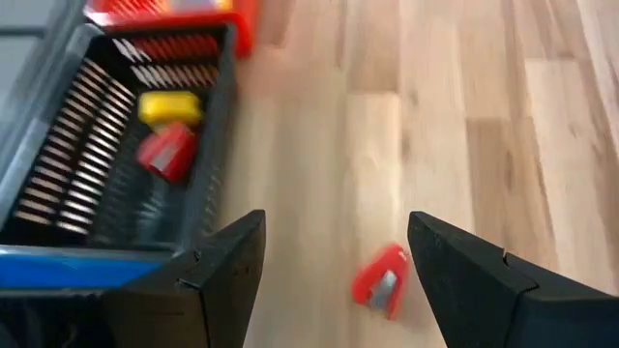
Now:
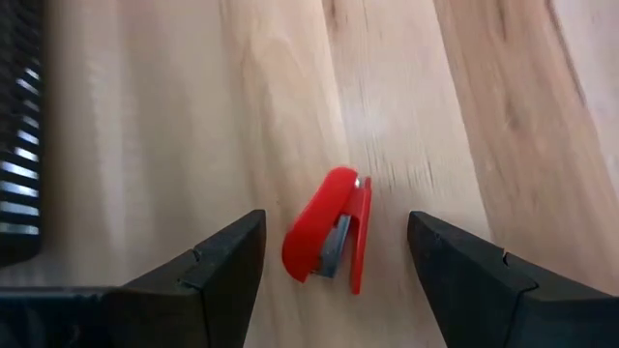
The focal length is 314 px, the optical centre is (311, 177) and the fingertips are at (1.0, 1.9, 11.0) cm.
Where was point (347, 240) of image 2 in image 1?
[393, 289]
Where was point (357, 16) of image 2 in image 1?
[421, 155]
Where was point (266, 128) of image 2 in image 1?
[351, 211]
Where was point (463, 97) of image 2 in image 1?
[476, 217]
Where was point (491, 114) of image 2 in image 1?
[492, 232]
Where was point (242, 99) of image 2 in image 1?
[340, 190]
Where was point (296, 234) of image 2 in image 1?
[359, 279]
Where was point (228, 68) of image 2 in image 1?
[335, 169]
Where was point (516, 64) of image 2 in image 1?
[514, 204]
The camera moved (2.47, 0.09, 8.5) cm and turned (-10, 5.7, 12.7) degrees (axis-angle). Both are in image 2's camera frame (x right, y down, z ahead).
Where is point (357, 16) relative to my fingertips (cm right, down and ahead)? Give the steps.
In image 1: (421, 155)
Lens distortion: small
Without the rotation = (421, 155) rotated by (10, -5.7, -12.7) degrees = (377, 80)
Parallax in y = 80 − 16 = 64 px
Pixels from centre = 80 − 177 = -97 px
Depth = (focal length × move down − pixels from centre × move ahead) / parallax = (314 × 0.09 − (-97) × 8.5) / 64 = (28.26 − (-824.5)) / 64 = 852.76 / 64 = 13.3 cm
Right of the camera = (x − centre x) × depth / focal length = (357 − 311) × 13.3 / 314 = 1.9 cm
Down from the camera = (y − centre y) × depth / focal length = (16 − 177) × 13.3 / 314 = -6.8 cm
From the fingertips = (right, down, depth) − fingertips = (1.9, -6.8, 13.3) − (1.0, 1.9, 11.0) = (0.9, -8.7, 2.3) cm
Is that point where the fingertips would close? no
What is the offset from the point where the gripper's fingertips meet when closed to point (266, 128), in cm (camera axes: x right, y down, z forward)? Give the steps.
In image 1: (351, 211)
Lens distortion: small
Without the rotation = (351, 211) rotated by (10, -5.7, -12.7) degrees = (320, 150)
Parallax in x = 320 − 266 = 54 px
Pixels from centre = 320 − 311 = 9 px
Depth = (focal length × move right − pixels from centre × move ahead) / parallax = (314 × 2.47 − 9 × 8.5) / 54 = (775.58 − 76.5) / 54 = 699.08 / 54 = 12.9 cm
Right of the camera = (x − centre x) × depth / focal length = (266 − 311) × 12.9 / 314 = -1.8 cm
Down from the camera = (y − centre y) × depth / focal length = (128 − 177) × 12.9 / 314 = -2.0 cm
From the fingertips = (right, down, depth) − fingertips = (-1.8, -2.0, 12.9) − (1.0, 1.9, 11.0) = (-2.8, -3.9, 1.9) cm
Is that point where the fingertips would close? no
